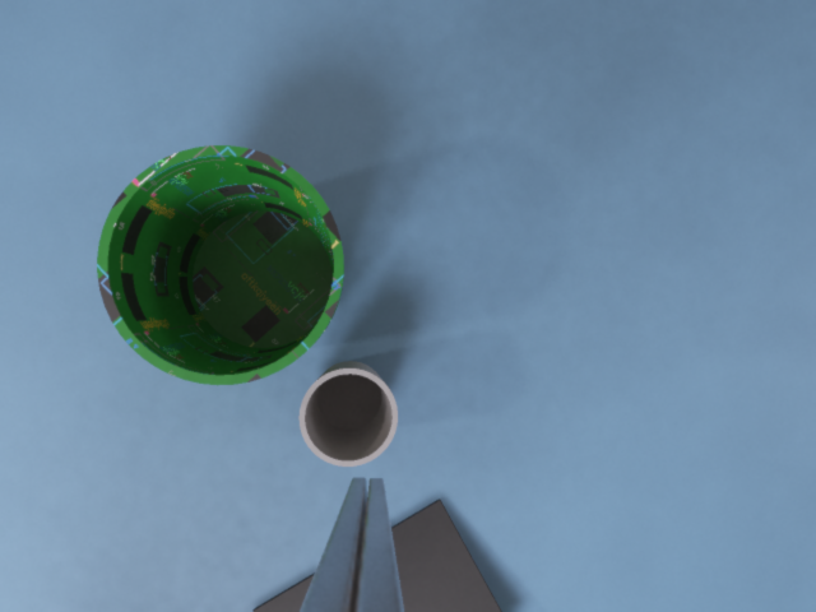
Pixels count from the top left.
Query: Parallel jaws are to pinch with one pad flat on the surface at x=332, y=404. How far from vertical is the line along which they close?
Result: 0°
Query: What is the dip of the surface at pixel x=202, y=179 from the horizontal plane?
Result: 88°
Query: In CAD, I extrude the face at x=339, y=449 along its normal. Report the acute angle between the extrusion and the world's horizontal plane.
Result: 2°
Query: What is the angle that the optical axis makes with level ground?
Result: 84°
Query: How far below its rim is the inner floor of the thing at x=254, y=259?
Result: 95 millimetres
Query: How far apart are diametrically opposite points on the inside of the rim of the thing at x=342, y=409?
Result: 39 millimetres
